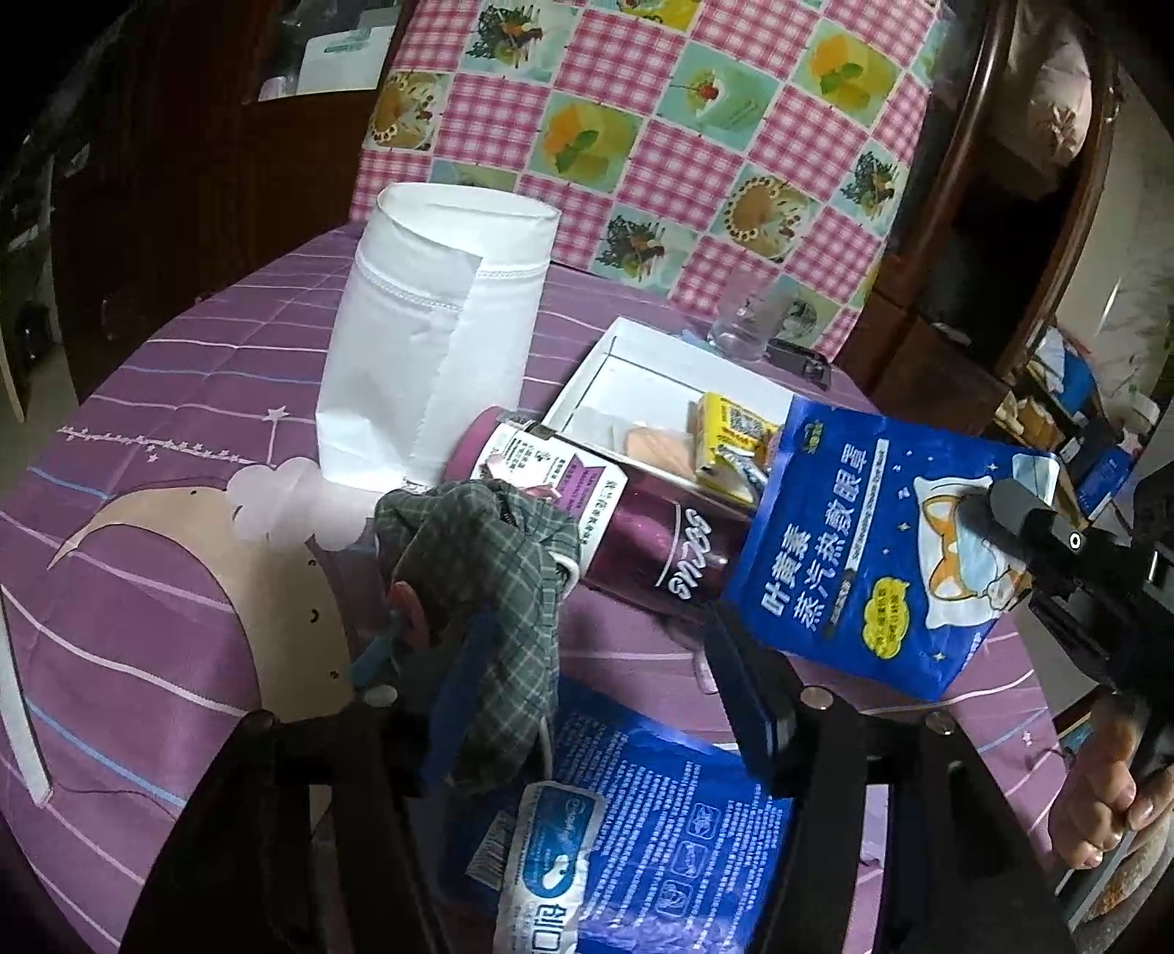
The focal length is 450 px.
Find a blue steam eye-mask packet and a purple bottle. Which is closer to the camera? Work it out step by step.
Blue steam eye-mask packet: pixel (862, 571), depth ≈ 14.0 cm
Purple bottle: pixel (658, 544), depth ≈ 17.3 cm
Comparison: 14.0 < 17.3
Closer to the camera: blue steam eye-mask packet
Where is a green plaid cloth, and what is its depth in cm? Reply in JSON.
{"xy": [470, 544], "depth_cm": 12.7}
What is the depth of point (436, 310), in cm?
15.2
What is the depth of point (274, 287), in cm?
34.5
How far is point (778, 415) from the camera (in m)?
0.380
